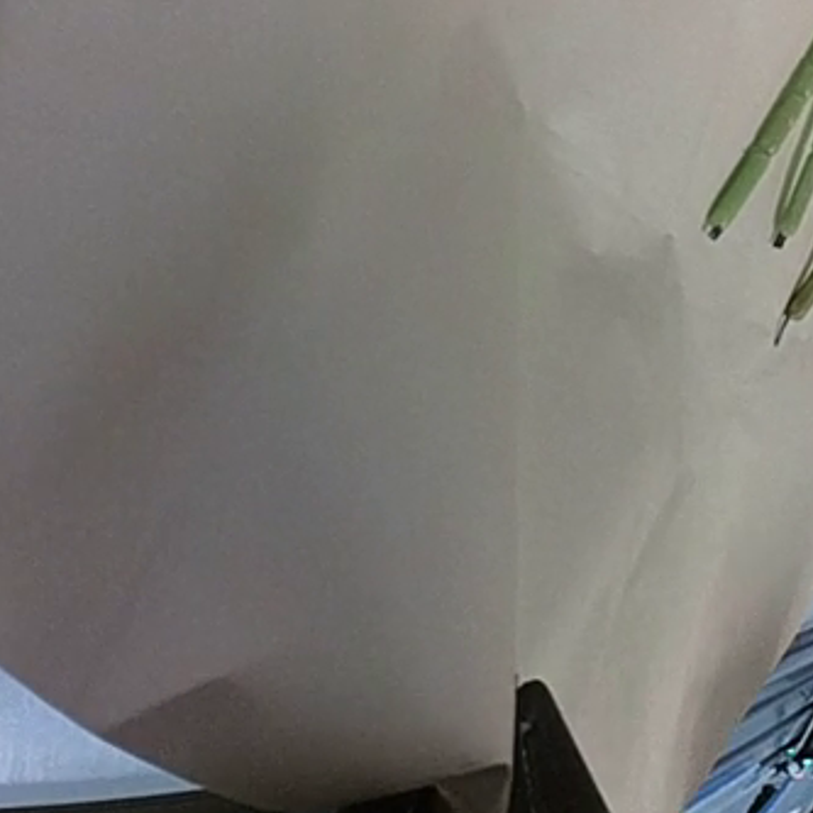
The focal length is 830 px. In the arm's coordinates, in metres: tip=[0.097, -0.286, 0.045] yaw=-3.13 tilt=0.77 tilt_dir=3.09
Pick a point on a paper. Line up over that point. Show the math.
Paper: at (240, 118)
Spot straight below the gripper: (295, 540)
Error right in the image ≈ 0.004 m
Error up in the image ≈ 0.063 m
Image right, in the arm's axes = (cos(yaw), sin(yaw)) = (cos(-3.13), sin(-3.13)) = (-1.000, -0.012)
Image up, in the arm's axes = (-sin(yaw), cos(yaw)) = (0.012, -1.000)
Move = error right * image right + error up * image up = 0.004 * (-1.000, -0.012) + 0.063 * (0.012, -1.000) = (-0.003, -0.063) m
New position = tip + move = (0.097, -0.286) + (-0.003, -0.063) = (0.094, -0.349) m
Length of the move = sqrt((-0.003)^2 + (-0.063)^2) = 0.063 m
Lined up already (within 0.02 m)? 0.063 >= 0.02, so no
